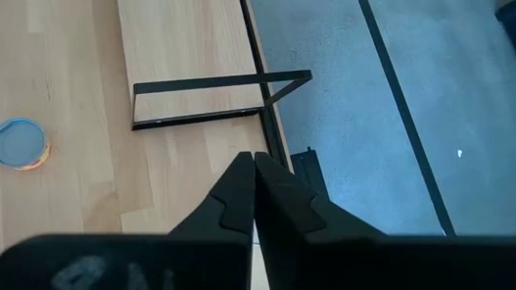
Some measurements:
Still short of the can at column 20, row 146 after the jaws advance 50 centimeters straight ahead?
nope
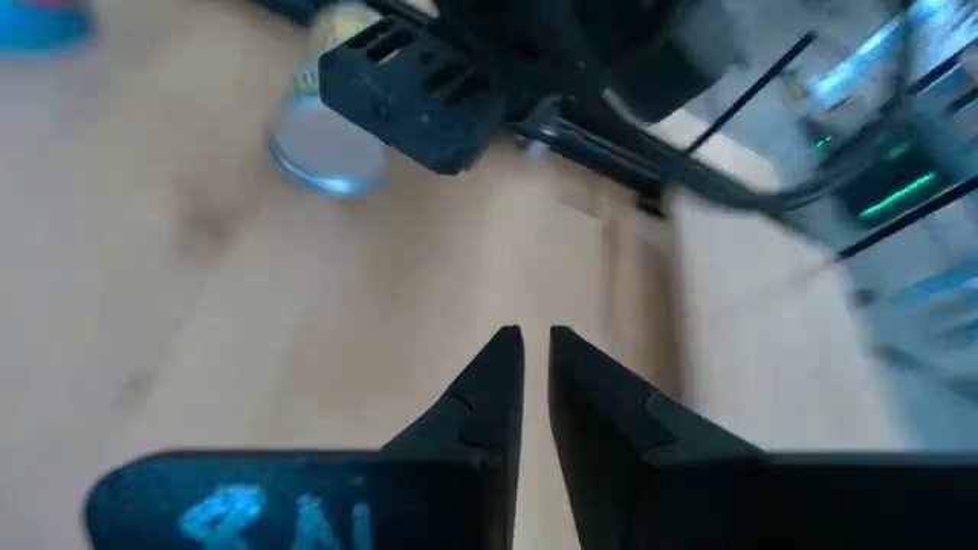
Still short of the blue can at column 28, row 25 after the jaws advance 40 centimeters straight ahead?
nope
